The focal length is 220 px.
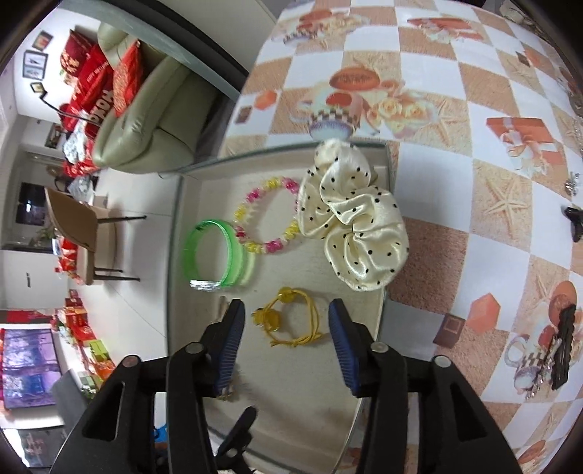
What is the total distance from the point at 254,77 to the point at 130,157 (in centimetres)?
89.2

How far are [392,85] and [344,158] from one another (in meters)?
0.137

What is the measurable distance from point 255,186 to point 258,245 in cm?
5.9

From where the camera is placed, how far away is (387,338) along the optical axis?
5.91 inches

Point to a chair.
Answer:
(78, 233)

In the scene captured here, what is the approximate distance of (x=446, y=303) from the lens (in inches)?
5.16

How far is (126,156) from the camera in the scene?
783mm

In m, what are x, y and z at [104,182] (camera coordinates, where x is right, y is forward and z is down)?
(-2.316, 2.073, -0.851)

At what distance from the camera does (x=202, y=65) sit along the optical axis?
59.2 centimetres

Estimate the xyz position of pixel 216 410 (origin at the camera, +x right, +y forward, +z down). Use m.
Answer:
(-0.087, 0.217, 0.200)

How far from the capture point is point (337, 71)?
0.590 feet

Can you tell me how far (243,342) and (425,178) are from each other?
21.6 centimetres

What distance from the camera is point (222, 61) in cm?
63.6

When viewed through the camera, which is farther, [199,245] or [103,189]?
[103,189]

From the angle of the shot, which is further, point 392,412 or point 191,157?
point 191,157

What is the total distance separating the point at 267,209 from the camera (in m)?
0.200

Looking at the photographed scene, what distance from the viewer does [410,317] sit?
0.144 m

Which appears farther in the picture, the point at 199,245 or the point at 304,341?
the point at 199,245
